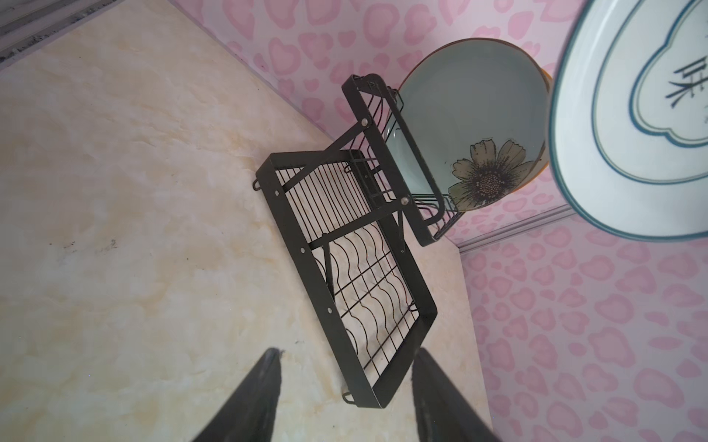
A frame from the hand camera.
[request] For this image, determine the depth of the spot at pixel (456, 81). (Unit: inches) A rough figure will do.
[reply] 13 inches or so.
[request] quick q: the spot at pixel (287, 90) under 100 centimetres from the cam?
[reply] Yes
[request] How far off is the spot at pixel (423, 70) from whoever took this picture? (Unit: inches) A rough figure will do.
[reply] That's 14 inches.
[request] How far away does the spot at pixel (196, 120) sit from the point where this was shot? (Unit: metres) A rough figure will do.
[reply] 0.41 metres.
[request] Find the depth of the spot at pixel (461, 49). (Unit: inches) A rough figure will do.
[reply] The camera is 12 inches from the spot at pixel (461, 49).
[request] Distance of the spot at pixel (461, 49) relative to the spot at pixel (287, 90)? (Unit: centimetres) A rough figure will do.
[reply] About 42 centimetres, straight-line.
